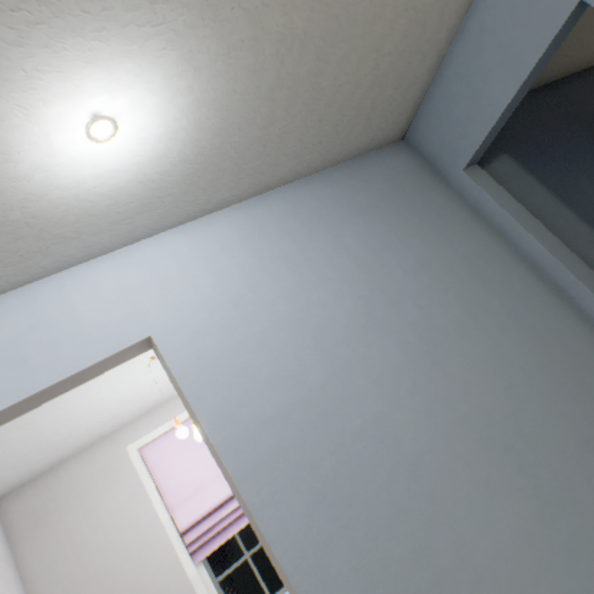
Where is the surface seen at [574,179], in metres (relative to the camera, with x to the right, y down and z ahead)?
(1.68, -0.72, 2.70)

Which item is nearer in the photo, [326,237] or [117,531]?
[326,237]

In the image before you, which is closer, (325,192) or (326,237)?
(326,237)

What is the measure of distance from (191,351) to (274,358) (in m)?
0.31

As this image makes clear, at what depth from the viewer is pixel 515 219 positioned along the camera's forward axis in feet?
7.32

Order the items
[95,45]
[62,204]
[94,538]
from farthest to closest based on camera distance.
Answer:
[94,538] > [62,204] > [95,45]

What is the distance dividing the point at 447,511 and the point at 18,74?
5.92 feet

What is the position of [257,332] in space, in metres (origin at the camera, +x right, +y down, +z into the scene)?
(-0.15, 0.12, 1.80)

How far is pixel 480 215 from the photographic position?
93.7 inches

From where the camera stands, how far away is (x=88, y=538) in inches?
130

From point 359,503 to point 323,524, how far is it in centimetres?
14

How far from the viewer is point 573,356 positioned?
80.7 inches

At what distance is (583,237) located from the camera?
8.06 ft

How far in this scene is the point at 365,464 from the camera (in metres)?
1.65

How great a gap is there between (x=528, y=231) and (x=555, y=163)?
0.87 metres

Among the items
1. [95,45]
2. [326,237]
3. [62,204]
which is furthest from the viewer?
[326,237]

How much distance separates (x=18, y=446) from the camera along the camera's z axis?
111 inches

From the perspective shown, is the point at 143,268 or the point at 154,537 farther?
the point at 154,537

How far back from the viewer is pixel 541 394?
1.93 meters

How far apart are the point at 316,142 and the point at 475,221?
940 millimetres

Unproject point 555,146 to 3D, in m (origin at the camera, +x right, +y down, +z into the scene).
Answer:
(1.66, -0.98, 2.84)

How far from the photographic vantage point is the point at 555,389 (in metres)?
1.95

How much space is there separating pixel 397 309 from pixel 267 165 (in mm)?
842
